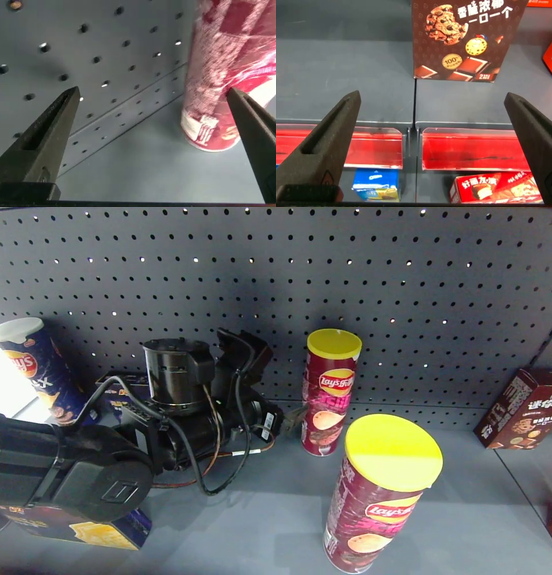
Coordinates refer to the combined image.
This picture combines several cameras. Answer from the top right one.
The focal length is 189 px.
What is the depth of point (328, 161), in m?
0.078
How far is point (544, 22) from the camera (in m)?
0.304
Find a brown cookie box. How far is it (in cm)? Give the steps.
Pixel: (464, 37)
Opposite edges: (412, 41), (511, 41)
Span in pixels = 511 - 412 = 99 px
Physical span ≈ 9.3 cm
Distance from the camera = focal length × physical span / span in pixels = 189 × 9.3 / 99 = 17.8 cm
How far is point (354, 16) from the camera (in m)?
0.302
